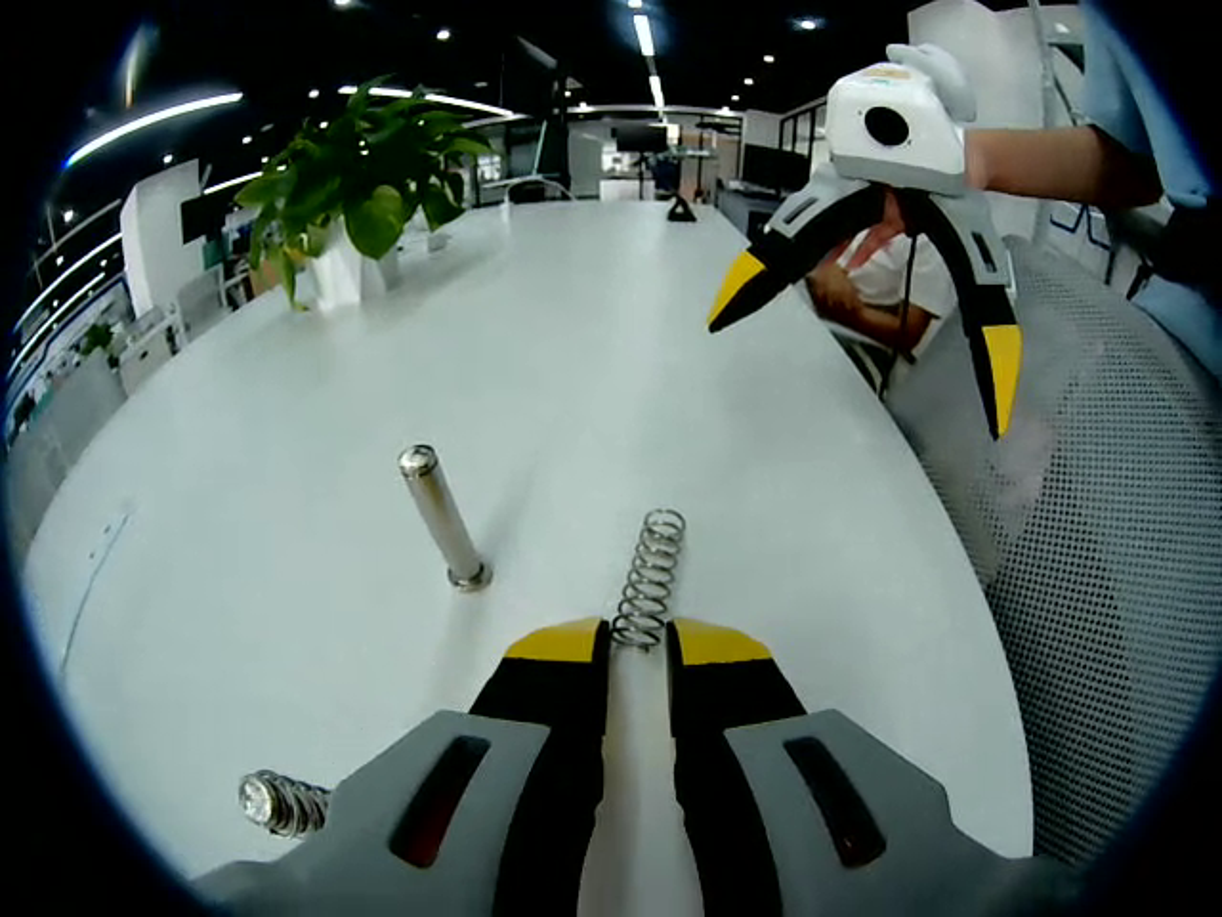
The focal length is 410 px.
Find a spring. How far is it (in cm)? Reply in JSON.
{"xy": [638, 625], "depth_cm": 12.2}
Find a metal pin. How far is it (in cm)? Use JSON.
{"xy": [468, 574], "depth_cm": 12.9}
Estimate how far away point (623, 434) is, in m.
0.203
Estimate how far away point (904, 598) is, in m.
0.123
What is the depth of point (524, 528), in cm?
15.5
